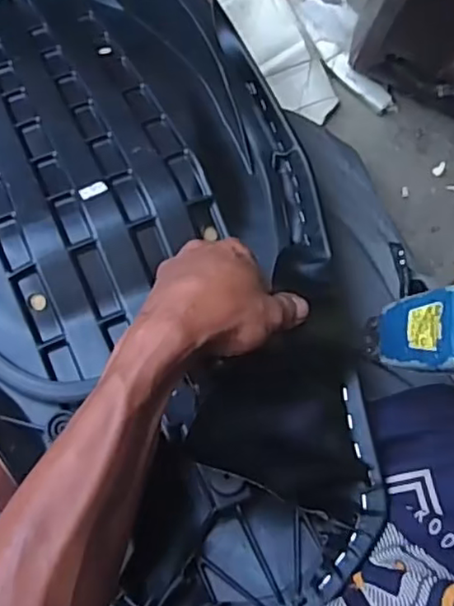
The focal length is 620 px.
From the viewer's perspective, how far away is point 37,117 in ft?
1.838

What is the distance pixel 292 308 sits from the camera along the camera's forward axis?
425mm

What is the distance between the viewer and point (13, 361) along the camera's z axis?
460 mm

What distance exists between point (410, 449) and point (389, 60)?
40.9cm

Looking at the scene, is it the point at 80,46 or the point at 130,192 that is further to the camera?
the point at 80,46

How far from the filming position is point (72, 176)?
0.514m

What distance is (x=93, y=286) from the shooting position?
487 mm

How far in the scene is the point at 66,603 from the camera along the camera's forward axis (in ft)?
0.907

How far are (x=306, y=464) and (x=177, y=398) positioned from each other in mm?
100

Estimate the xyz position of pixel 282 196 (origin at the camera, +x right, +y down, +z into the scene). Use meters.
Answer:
(0.044, -0.087, 0.529)

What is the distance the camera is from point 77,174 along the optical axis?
20.27 inches

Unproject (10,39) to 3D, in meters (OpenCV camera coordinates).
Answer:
(-0.222, -0.265, 0.639)

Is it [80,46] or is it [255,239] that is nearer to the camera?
[255,239]

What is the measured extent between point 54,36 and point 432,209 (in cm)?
45.9

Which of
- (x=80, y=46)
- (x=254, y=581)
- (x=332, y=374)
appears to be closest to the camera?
(x=254, y=581)

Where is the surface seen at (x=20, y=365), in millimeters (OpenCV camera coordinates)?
(-158, 48, 460)

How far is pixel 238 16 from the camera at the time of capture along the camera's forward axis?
72.4cm

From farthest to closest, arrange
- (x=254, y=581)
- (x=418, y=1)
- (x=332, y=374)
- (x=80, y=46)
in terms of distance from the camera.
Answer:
1. (x=80, y=46)
2. (x=418, y=1)
3. (x=332, y=374)
4. (x=254, y=581)

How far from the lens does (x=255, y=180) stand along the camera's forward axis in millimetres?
536

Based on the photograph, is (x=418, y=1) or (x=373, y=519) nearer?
(x=373, y=519)

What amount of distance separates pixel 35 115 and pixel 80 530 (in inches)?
15.90

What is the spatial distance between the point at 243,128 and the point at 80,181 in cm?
14.7

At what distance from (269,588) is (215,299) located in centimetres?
19.9
